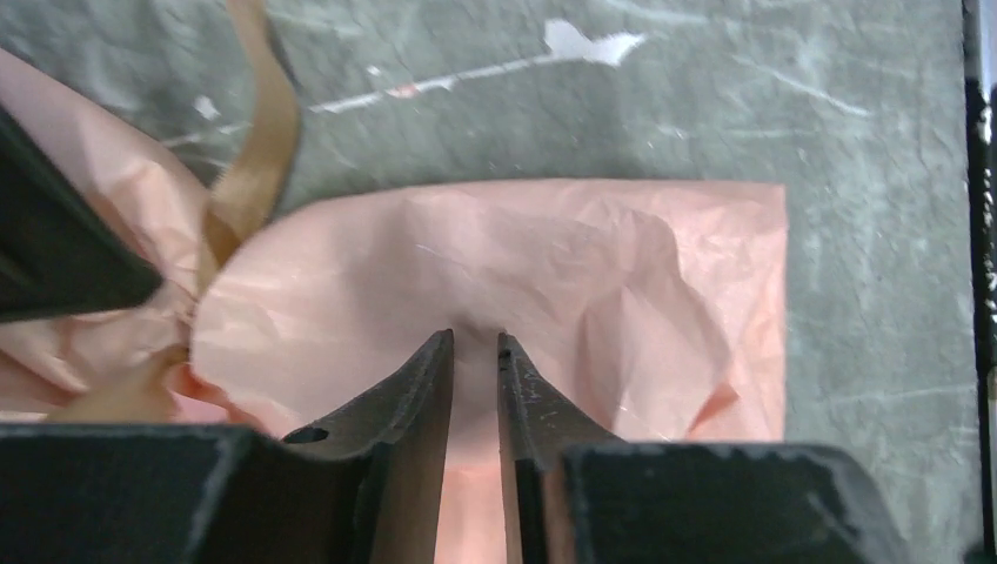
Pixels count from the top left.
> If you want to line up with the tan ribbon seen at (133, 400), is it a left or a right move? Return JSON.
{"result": "left"}
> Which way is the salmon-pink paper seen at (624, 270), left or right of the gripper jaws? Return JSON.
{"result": "right"}
